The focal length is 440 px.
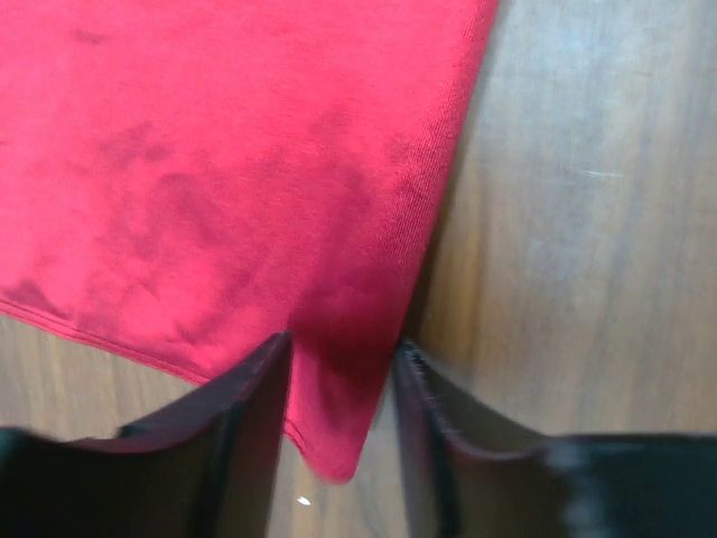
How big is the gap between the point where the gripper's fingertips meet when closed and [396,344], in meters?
0.018

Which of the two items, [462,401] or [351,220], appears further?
[351,220]

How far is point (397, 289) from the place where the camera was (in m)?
0.143

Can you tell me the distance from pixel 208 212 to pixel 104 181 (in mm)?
45

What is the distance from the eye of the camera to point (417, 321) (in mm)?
148

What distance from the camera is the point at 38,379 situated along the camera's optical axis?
0.202 metres

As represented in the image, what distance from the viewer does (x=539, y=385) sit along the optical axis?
0.470 ft

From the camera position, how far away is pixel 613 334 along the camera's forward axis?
133 mm

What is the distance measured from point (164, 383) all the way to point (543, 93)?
0.177 m

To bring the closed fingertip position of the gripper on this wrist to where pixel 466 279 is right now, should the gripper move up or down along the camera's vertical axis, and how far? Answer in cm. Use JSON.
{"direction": "up", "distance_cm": 2.2}

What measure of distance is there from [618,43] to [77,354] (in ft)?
0.755

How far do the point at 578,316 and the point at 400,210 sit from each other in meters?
0.064

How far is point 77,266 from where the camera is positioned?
0.580ft

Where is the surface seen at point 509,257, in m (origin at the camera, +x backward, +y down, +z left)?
(-0.135, -0.005, -0.044)

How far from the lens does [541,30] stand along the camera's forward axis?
11.6 centimetres

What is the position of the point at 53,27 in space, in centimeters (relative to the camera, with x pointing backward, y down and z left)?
(-15.1, -8.5, 10.9)

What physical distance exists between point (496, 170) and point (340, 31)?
62mm

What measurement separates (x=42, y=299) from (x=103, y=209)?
5.7 cm

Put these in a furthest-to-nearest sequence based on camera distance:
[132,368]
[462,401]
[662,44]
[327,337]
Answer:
[132,368]
[327,337]
[662,44]
[462,401]

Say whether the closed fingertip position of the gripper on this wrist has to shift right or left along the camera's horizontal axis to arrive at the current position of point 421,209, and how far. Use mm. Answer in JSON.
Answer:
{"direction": "right", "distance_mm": 25}

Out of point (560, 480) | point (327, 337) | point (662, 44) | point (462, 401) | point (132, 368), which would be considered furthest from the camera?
point (132, 368)

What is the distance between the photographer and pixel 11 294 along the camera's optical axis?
19.0 centimetres

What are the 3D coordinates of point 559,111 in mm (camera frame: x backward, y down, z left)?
(-121, -45, -54)

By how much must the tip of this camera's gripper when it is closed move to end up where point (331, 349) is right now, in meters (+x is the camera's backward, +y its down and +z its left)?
(-0.006, 0.003, 0.004)

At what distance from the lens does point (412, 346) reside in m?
0.129

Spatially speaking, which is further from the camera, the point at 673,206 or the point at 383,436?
the point at 383,436

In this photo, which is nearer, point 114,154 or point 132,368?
point 114,154
